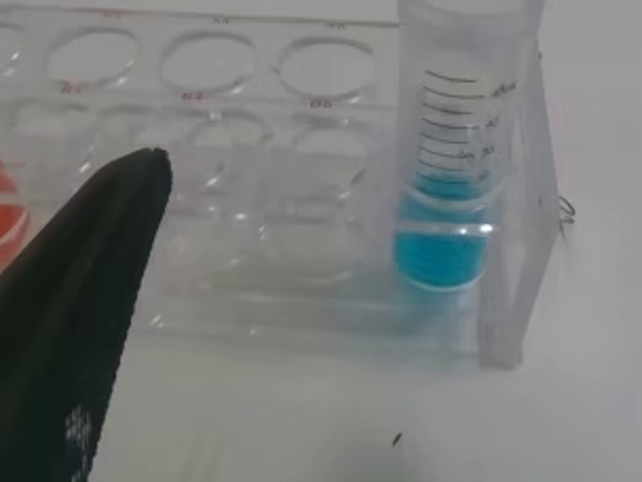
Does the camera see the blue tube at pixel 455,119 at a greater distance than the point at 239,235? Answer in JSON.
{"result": false}
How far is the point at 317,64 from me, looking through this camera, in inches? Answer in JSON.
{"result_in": 8.4}
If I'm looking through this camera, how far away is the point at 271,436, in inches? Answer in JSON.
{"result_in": 8.3}
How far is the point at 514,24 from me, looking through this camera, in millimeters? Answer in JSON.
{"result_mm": 137}
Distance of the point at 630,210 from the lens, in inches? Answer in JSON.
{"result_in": 10.1}
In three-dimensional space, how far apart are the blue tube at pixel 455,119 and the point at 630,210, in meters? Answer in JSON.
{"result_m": 0.136}
